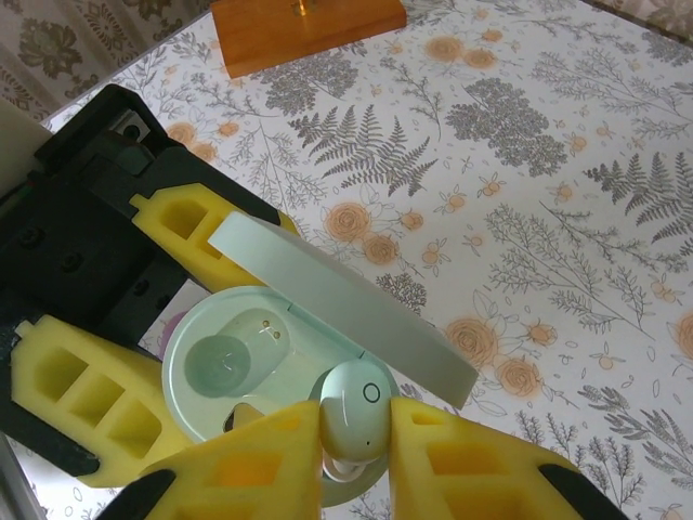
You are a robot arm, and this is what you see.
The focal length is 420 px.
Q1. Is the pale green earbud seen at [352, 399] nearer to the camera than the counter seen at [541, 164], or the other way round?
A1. The pale green earbud is in front.

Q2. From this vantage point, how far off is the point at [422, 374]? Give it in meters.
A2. Estimated at 0.071 m.

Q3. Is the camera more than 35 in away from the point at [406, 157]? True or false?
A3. False

